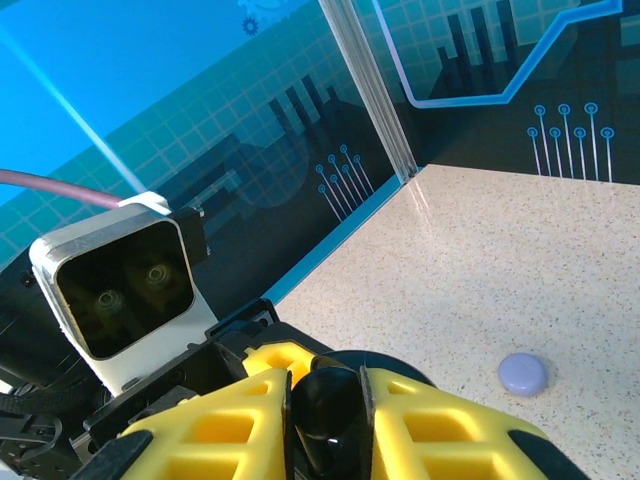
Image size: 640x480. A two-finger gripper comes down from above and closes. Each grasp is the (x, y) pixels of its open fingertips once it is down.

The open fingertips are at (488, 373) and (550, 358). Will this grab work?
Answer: Yes

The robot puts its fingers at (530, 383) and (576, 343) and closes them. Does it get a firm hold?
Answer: No

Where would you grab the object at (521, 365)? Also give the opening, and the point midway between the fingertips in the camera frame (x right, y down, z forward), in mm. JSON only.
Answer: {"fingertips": [[490, 383], [557, 371]], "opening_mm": 71, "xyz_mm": [226, 150, 435]}

